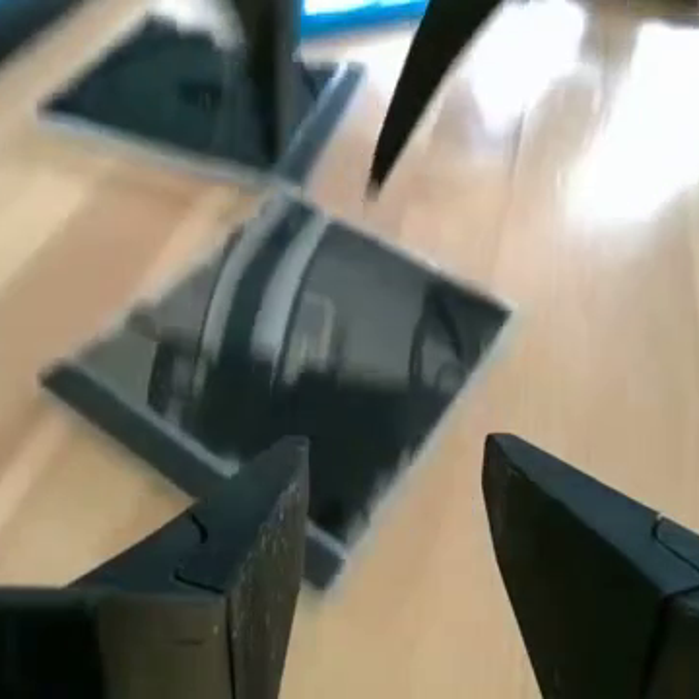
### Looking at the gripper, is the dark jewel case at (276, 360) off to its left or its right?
Left.

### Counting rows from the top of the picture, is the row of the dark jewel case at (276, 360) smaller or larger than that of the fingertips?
Smaller.

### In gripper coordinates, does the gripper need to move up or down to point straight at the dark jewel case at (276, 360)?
Down.

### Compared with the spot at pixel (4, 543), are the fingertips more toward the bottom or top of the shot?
Top.

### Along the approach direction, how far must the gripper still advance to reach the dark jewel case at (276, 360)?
Approximately 13.4 cm.

